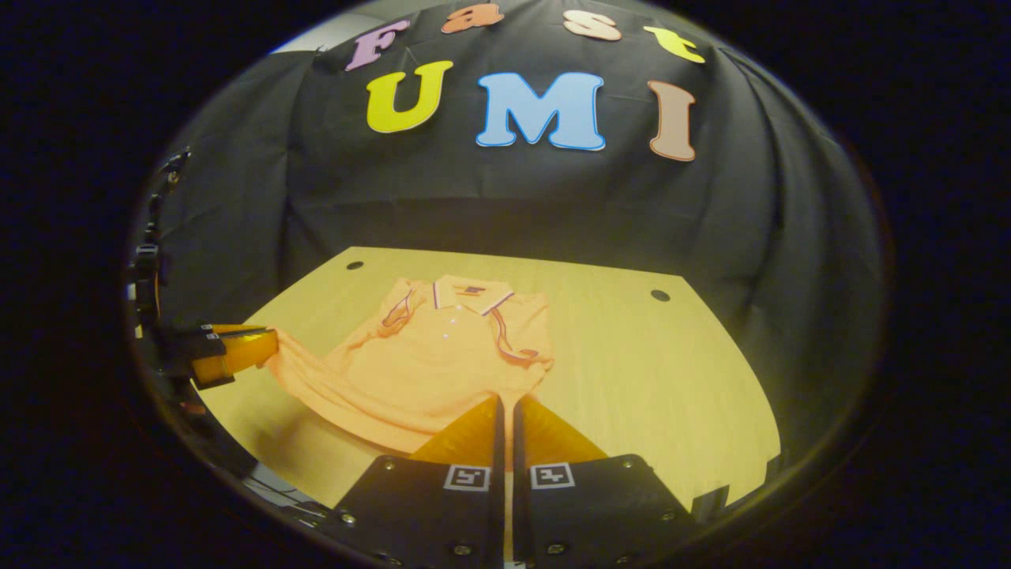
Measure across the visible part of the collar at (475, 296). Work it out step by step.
Real size: about 15.5 cm
Edge pixels: (432, 290), (504, 300)
Apparent size = sqrt((504 - 432)^2 + (300 - 290)^2) = 73 px
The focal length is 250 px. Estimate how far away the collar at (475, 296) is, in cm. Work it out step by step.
Distance = focal length * real size / apparent size = 250 * 15.5 / 73 = 53.1 cm
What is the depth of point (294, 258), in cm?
65.9
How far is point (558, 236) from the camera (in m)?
0.678
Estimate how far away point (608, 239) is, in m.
0.655
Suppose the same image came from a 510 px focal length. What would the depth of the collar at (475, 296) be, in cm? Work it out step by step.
Distance = focal length * real size / apparent size = 510 * 15.5 / 73 = 108.3 cm
